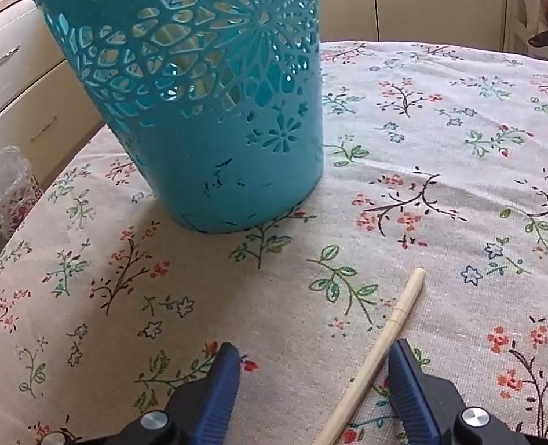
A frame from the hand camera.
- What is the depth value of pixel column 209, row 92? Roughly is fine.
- 125 mm
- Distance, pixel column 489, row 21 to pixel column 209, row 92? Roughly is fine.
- 988 mm
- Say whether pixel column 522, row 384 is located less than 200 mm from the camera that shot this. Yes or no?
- Yes
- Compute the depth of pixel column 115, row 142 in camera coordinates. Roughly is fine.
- 295 mm
